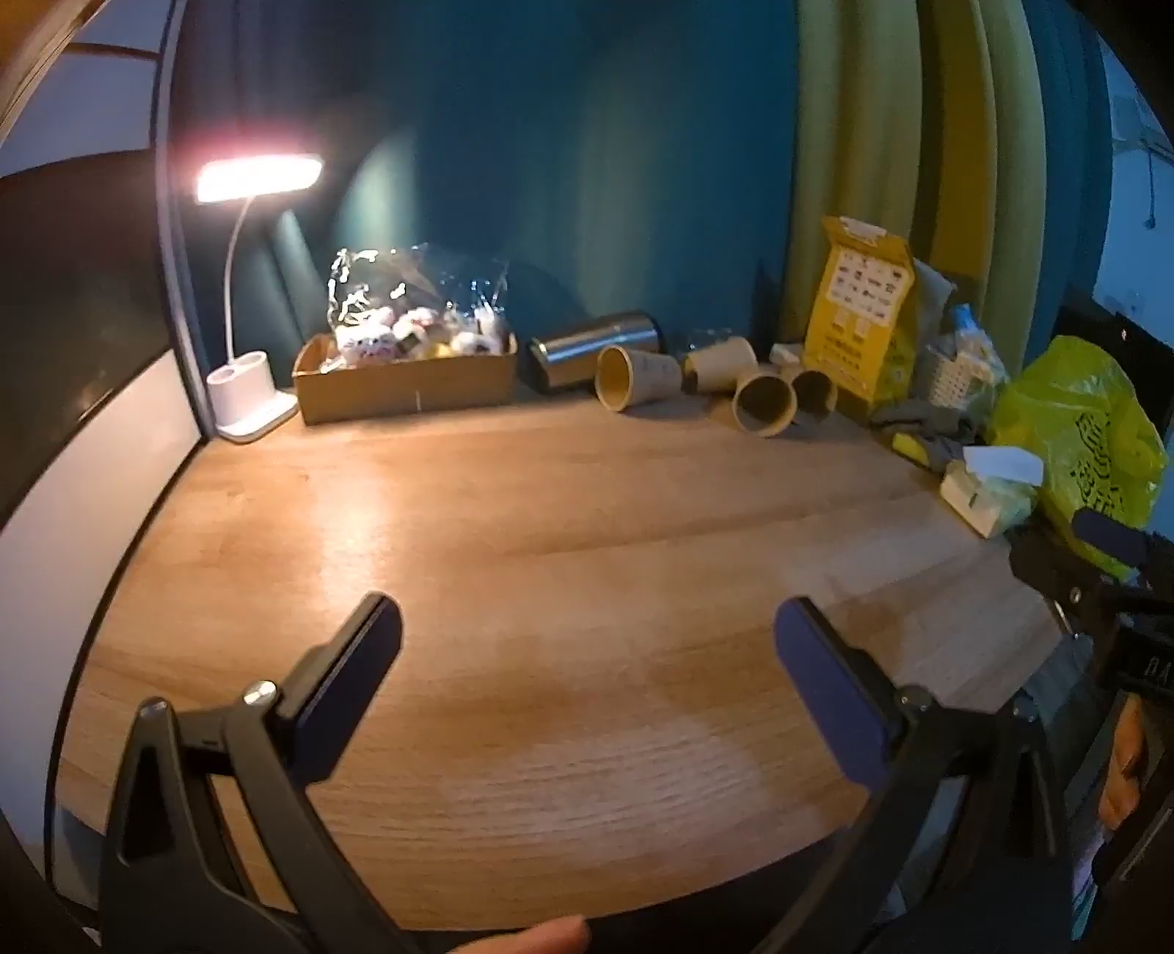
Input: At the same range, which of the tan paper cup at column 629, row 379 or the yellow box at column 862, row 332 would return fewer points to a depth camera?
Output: the tan paper cup
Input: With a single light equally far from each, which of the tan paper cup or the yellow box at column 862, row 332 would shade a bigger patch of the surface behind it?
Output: the yellow box
